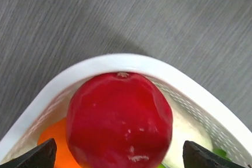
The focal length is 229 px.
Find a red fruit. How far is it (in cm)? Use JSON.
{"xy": [116, 125], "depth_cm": 13.4}
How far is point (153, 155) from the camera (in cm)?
14.4
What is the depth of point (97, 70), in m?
0.14
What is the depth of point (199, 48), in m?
0.23
